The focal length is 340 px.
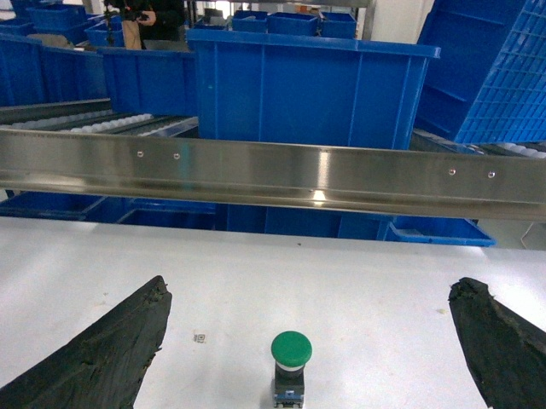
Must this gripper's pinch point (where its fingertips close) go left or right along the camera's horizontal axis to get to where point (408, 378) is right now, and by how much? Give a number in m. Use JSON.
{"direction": "right", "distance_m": 0.134}

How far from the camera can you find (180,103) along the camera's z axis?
0.978 metres

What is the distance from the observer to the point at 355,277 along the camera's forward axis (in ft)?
1.701

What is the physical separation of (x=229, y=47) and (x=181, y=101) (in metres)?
0.561

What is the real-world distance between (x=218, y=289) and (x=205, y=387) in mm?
149

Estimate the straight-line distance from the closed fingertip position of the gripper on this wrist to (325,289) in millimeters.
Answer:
405

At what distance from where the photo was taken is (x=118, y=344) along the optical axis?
7.2 cm

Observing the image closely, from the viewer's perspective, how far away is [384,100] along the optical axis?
0.487m

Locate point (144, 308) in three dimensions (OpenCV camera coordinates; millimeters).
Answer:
(-32, 23, 82)

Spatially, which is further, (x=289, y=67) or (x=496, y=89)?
(x=496, y=89)

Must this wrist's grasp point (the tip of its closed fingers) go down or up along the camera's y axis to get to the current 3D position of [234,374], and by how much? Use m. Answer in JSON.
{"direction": "down", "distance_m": 0.154}

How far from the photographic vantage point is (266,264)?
536 mm

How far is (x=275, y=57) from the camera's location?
46.5 cm

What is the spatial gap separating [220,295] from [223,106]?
272 mm

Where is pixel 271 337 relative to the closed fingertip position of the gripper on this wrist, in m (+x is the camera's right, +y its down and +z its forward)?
(-0.016, 0.130, 0.310)

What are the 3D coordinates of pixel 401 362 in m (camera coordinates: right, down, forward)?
(0.142, 0.174, 0.388)

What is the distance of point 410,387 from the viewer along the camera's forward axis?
361mm

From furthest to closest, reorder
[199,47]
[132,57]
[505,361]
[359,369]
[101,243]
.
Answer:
[132,57] → [101,243] → [199,47] → [359,369] → [505,361]

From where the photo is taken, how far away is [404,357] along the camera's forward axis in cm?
39.4

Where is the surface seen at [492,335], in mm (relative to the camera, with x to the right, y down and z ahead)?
(52, 30, 82)

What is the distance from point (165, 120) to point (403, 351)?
0.866 m

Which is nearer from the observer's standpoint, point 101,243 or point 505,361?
point 505,361

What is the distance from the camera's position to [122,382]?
2.97 inches

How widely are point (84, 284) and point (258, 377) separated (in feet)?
0.962

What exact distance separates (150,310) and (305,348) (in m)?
0.253

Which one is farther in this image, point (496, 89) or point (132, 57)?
point (132, 57)

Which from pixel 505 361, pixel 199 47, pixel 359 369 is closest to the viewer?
pixel 505 361
